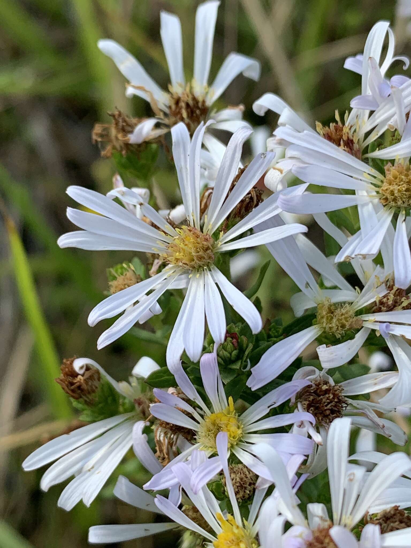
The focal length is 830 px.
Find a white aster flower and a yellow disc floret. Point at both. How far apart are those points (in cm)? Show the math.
White aster flower: pixel (181, 245), depth ~ 11.3 cm
Yellow disc floret: pixel (190, 249), depth ~ 11.2 cm
Gap across the image ~ 0.1 cm
Depth gap = 11.3 - 11.2 = 0.1 cm
Straight-line distance = sqrt(gap across the image**2 + depth gap**2) = sqrt(0.1**2 + 0.1**2) = 0.1 cm
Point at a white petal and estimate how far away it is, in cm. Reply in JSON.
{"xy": [69, 442], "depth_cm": 11.5}
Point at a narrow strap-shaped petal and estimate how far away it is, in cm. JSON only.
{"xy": [226, 174], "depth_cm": 11.0}
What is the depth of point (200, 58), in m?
0.15
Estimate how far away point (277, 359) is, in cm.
10.2
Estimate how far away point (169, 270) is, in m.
0.11
